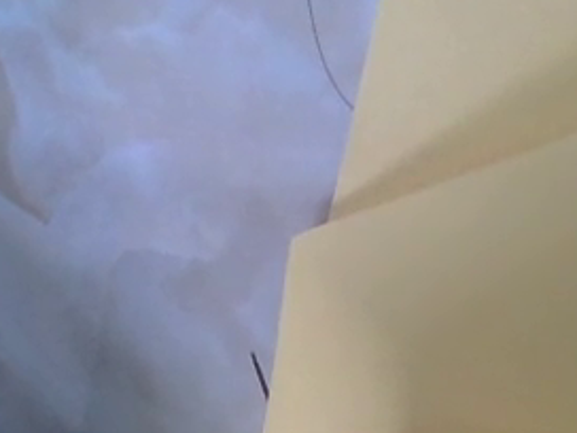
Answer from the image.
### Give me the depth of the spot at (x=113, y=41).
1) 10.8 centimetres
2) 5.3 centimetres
1)

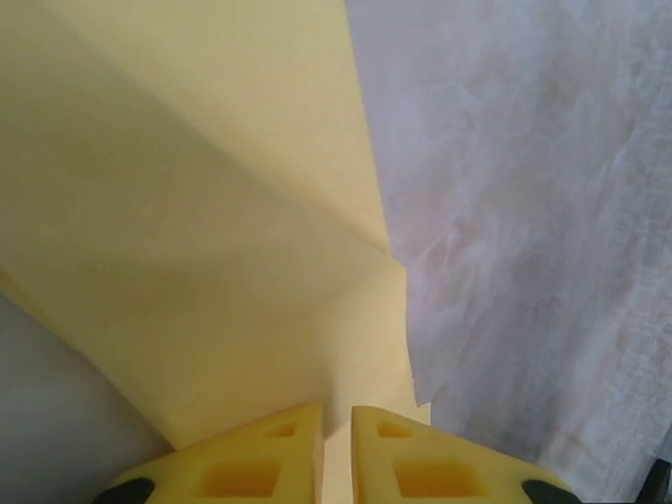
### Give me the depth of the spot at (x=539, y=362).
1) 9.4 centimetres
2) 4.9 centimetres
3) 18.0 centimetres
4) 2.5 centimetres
3)

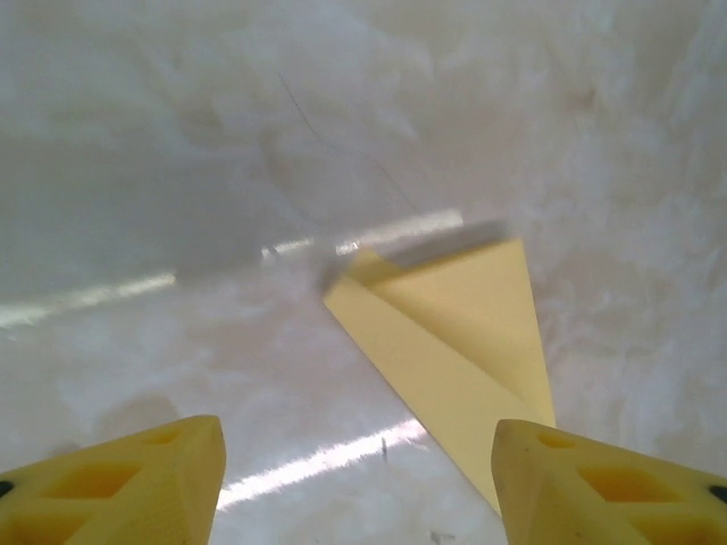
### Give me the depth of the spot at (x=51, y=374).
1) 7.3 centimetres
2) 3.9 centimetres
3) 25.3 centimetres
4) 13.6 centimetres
4)

